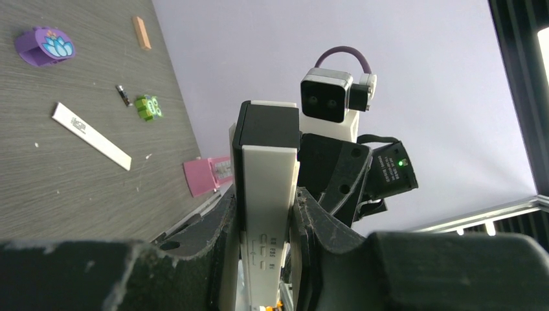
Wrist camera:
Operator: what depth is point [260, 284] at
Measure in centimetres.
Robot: about 15.6 cm
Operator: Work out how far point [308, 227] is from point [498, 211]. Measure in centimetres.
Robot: about 99.0 cm
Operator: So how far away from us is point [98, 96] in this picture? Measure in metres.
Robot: about 0.474 m
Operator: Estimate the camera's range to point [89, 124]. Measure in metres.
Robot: about 0.433 m
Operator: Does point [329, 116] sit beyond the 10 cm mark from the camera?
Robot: yes
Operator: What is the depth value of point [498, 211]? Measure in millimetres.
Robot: about 818 mm
